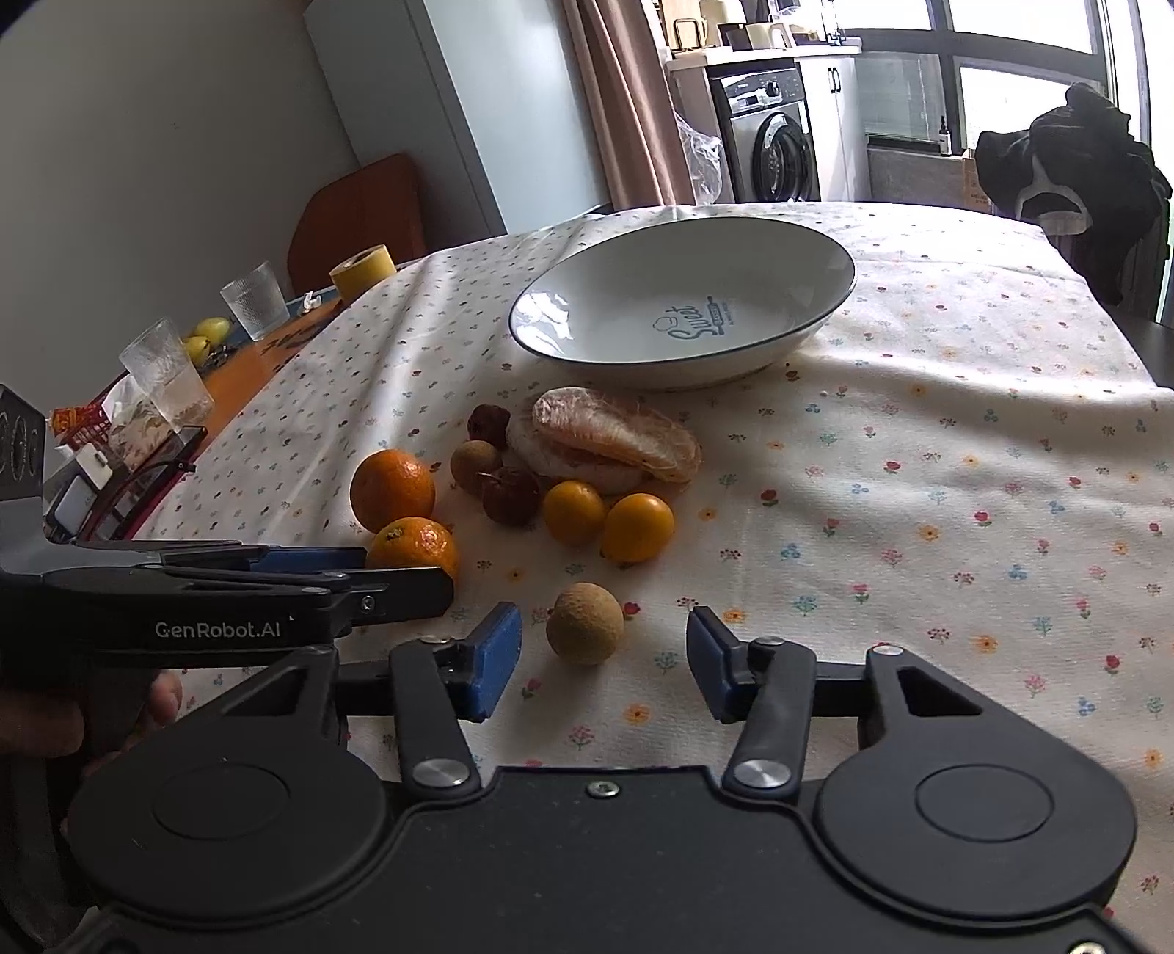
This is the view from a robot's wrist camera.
If the camera had to face away from the washing machine at (770, 138), which way would it rotate, right or left?

left

Which side of the frame should the arm head for if it wants to avoid the washing machine at (770, 138): left or right?

left

